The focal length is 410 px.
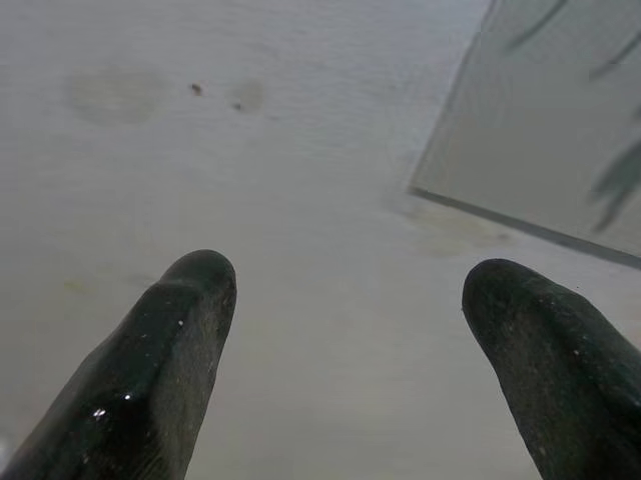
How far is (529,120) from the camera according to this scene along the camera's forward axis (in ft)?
0.99

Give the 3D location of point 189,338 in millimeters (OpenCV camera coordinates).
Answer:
(-23, 17, 69)

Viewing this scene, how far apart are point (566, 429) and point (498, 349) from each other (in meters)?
0.02

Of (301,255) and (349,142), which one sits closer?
(349,142)

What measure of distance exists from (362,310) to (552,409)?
314mm

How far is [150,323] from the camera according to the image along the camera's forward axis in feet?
0.22

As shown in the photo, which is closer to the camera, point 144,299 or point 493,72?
point 144,299

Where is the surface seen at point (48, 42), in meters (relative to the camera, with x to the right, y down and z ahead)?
(-0.198, -0.139, 0.289)

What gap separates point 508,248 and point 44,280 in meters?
0.42

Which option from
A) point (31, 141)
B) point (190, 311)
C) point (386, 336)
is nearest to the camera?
point (190, 311)

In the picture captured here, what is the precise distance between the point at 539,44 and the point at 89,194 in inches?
14.27

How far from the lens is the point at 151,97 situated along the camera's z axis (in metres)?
0.30

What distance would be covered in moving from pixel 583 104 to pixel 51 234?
1.452ft

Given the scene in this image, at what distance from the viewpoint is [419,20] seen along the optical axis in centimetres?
27.7

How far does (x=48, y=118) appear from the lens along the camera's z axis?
31.2cm

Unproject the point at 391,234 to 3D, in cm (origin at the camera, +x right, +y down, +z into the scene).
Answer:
(5.5, -0.2, 34.6)

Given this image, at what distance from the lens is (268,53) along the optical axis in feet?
0.95

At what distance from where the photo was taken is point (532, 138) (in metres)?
0.31

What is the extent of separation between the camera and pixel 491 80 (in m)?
0.29

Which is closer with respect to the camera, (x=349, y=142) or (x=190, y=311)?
(x=190, y=311)

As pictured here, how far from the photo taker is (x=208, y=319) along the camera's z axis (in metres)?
0.08

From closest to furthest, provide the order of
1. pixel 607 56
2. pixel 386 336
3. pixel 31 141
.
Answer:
pixel 607 56 → pixel 31 141 → pixel 386 336

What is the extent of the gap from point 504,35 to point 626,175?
0.485 ft
